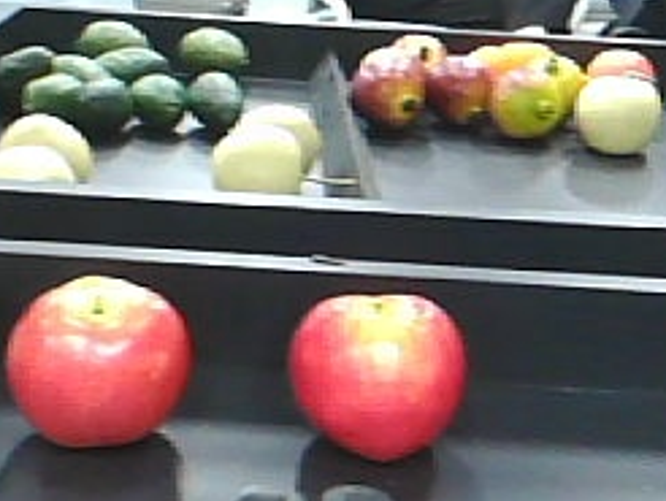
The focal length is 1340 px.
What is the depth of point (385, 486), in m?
0.722
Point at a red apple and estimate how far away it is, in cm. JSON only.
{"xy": [374, 358], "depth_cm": 71.4}
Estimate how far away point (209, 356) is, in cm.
85.3
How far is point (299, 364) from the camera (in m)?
0.747
